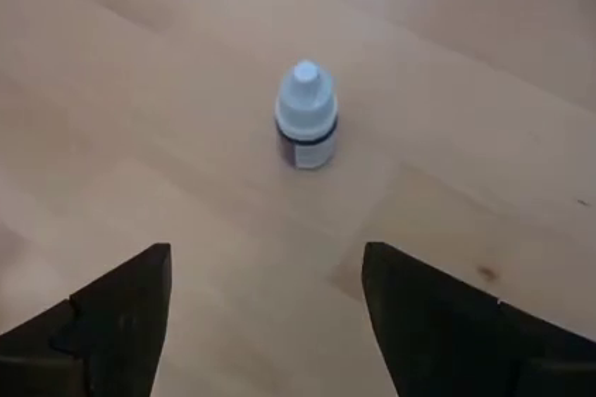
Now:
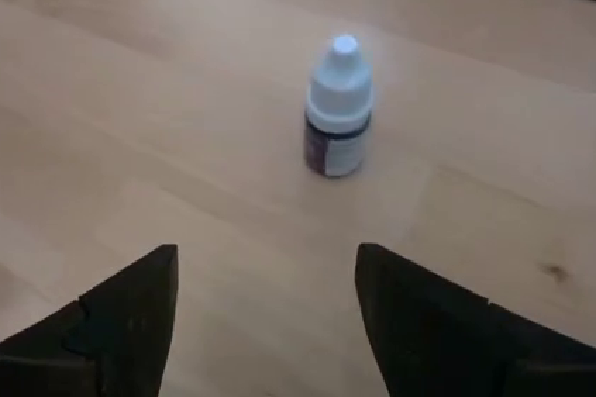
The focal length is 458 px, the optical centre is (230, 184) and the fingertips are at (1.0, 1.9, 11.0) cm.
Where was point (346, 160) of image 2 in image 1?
[314, 157]
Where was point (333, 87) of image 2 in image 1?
[297, 108]
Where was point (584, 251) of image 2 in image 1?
[516, 257]
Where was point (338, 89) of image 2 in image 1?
[302, 109]
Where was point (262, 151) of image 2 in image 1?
[244, 138]
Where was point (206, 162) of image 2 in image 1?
[191, 146]
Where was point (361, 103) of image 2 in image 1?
[324, 118]
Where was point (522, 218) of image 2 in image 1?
[468, 222]
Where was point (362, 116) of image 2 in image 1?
[326, 127]
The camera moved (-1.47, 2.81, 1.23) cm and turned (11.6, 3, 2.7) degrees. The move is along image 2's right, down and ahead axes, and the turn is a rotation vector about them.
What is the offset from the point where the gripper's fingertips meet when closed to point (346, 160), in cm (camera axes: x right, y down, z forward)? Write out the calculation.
In image 1: (314, 157)
Lens distortion: small
With the camera's turn undone = (314, 157) rotated by (-11.6, -3, -2.7) degrees = (291, 247)
Disparity in y = 247 - 160 = 87 px
Pixels from centre = 247 - 184 = 63 px
Depth = (focal length * move down - pixels from centre * move ahead) / disparity = (458 * 2.81 - 63 * 1.23) / 87 = (1286.98 - 77.49) / 87 = 1209.49 / 87 = 13.9 cm
Right of the camera = (x - centre x) * depth / focal length = (346 - 230) * 13.9 / 458 = 3.5 cm
Down from the camera = (y - centre y) * depth / focal length = (160 - 184) * 13.9 / 458 = -0.7 cm
Offset = (right, down, depth) - fingertips = (3.5, -0.7, 13.9) - (1.0, 1.9, 11.0) = (2.5, -2.6, 2.9) cm
Would the fingertips close on that exact spot? no
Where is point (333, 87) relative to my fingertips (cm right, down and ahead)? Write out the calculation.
In image 1: (297, 108)
Lens distortion: small
With the camera's turn undone = (297, 108) rotated by (-11.6, -3, -2.7) degrees = (270, 199)
Disparity in y = 199 - 87 = 112 px
Pixels from centre = 199 - 184 = 15 px
Depth = (focal length * move down - pixels from centre * move ahead) / disparity = (458 * 2.81 - 15 * 1.23) / 112 = (1286.98 - 18.45) / 112 = 1268.53 / 112 = 11.3 cm
Right of the camera = (x - centre x) * depth / focal length = (333 - 230) * 11.3 / 458 = 2.5 cm
Down from the camera = (y - centre y) * depth / focal length = (87 - 184) * 11.3 / 458 = -2.4 cm
Offset = (right, down, depth) - fingertips = (2.5, -2.4, 11.3) - (1.0, 1.9, 11.0) = (1.5, -4.3, 0.3) cm
Would the fingertips close on that exact spot? no
